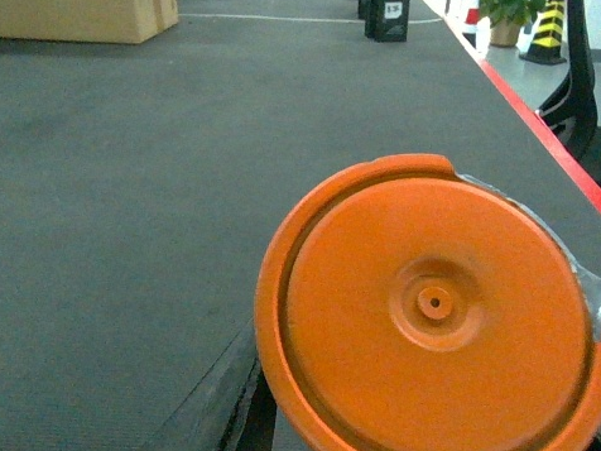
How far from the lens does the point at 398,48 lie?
1155 millimetres

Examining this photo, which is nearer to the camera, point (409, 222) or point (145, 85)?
point (409, 222)

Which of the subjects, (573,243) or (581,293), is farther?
(573,243)

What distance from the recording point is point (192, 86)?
0.920 meters

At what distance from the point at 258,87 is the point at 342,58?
0.846ft

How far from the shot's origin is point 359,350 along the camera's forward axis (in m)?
0.067

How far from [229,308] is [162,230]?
0.143m

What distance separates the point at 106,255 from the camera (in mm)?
489

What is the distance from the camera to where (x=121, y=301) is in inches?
17.16

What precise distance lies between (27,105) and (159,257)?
0.521 metres

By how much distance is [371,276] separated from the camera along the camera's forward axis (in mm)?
67

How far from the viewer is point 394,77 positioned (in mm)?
976

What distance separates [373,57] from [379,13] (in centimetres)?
15.4

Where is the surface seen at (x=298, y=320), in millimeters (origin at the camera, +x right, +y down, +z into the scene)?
(0, 13, 68)

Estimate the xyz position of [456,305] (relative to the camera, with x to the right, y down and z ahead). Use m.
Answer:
(0.021, 0.011, 0.067)

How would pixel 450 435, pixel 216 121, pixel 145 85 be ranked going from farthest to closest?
pixel 145 85 → pixel 216 121 → pixel 450 435

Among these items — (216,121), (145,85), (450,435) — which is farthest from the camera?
(145,85)

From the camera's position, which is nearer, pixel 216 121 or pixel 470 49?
pixel 216 121

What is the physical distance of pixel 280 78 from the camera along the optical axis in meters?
0.962

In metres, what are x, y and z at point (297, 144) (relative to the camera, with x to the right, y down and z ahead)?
(-0.004, -0.114, 0.716)

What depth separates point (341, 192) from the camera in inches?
2.70

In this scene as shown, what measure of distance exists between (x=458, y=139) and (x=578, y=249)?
28.3 cm

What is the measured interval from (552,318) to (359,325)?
0.082 ft
